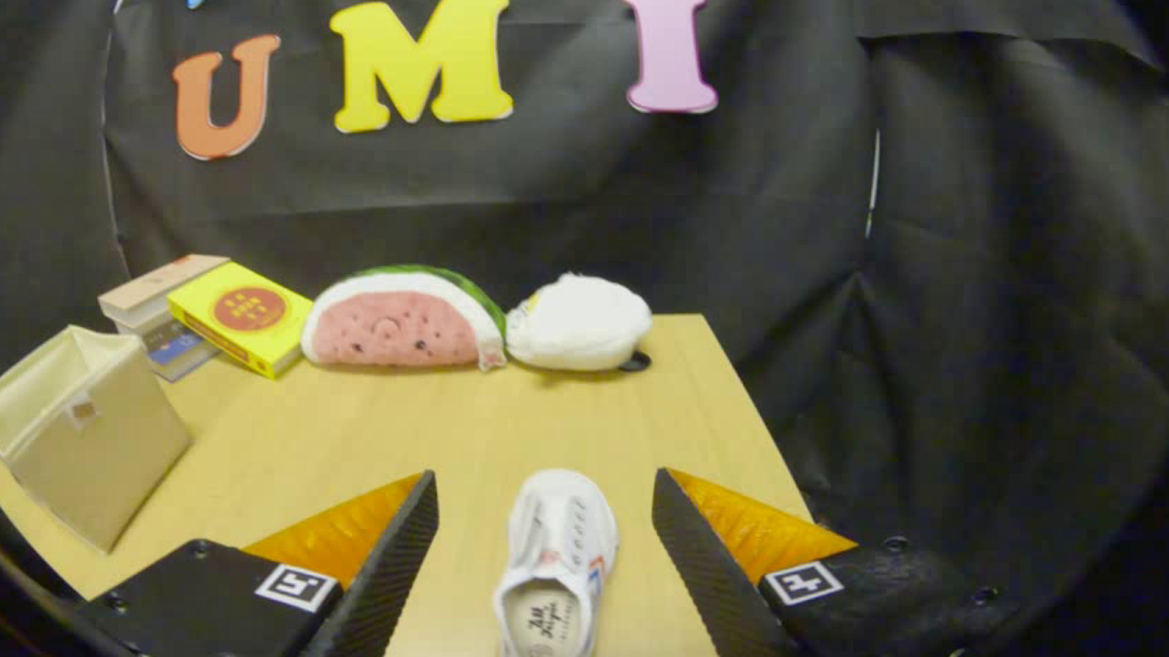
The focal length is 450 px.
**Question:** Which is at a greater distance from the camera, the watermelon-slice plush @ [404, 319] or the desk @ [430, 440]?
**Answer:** watermelon-slice plush

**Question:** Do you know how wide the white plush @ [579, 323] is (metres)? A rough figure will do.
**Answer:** 0.19

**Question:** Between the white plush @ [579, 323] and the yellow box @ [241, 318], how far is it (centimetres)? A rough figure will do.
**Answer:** 53

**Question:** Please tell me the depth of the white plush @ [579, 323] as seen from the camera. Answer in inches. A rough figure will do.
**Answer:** 22

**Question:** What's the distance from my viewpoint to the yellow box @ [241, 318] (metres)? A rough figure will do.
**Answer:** 0.58

